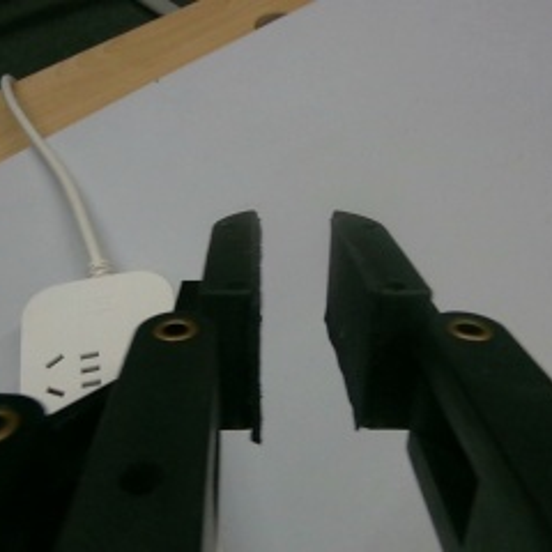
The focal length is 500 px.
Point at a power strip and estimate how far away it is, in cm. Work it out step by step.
Position in the image: (86, 316)
Opposite edges: (21, 366), (169, 287)
Span in pixels = sqrt((169 - 21)**2 + (366 - 287)**2) = 168 px
Actual span ~ 7.1 cm
Distance from the camera = focal length * actual span / span in pixels = 500 * 7.1 / 168 = 21.1 cm
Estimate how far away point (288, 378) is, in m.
0.242
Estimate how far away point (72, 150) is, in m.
0.335
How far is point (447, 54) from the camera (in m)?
0.421
